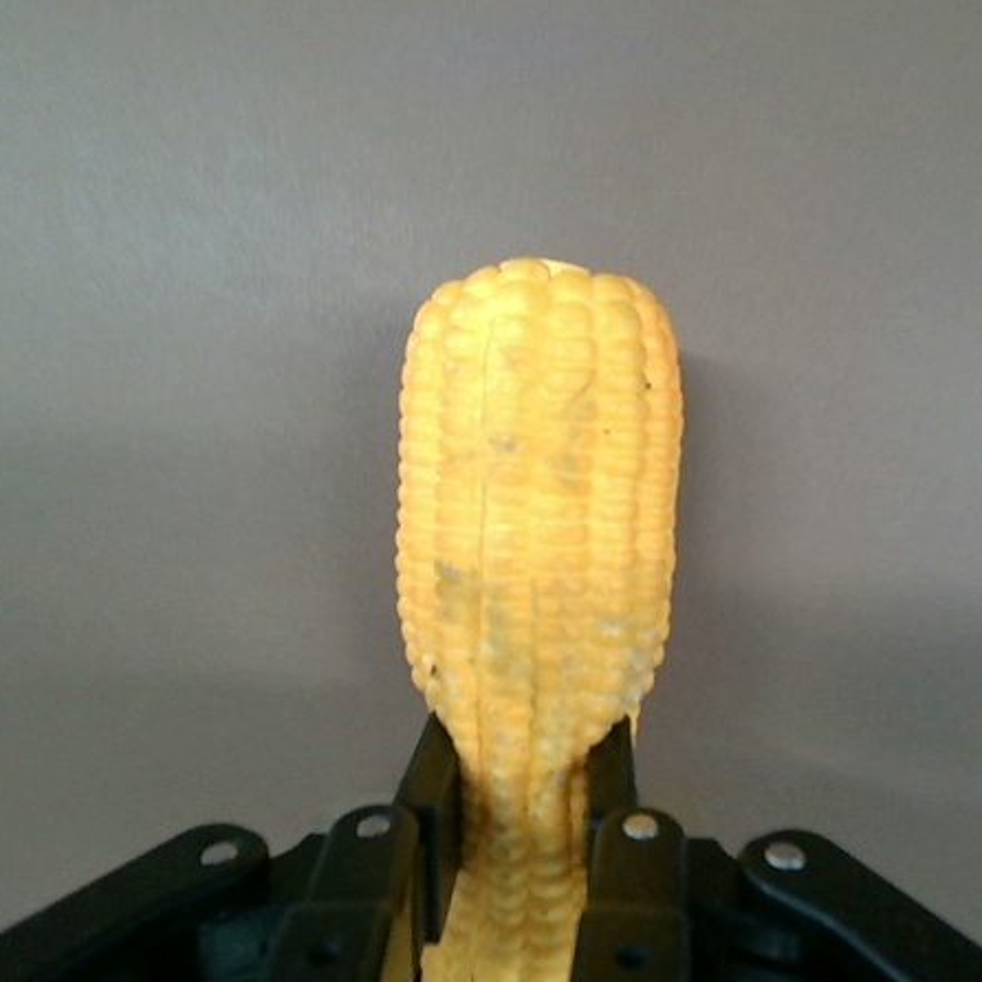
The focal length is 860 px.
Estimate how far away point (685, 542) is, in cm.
19.3
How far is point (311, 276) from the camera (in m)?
0.192
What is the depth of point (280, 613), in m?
0.194
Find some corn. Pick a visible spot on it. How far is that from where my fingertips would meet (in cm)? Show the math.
Where the fingertips would meet: at (532, 767), depth ≈ 16.4 cm
Corn: at (542, 377), depth ≈ 13.8 cm
Ahead = object depth - fingertip depth = 13.8 - 16.4 = -2.6 cm
Right of the fingertips ≈ 0.3 cm
Down from the fingertips ≈ -7.3 cm
Straight-line distance = √(ahead² + right² + down²) = √((-2.6)² + 0.3² + (-7.3)²) = 7.8 cm
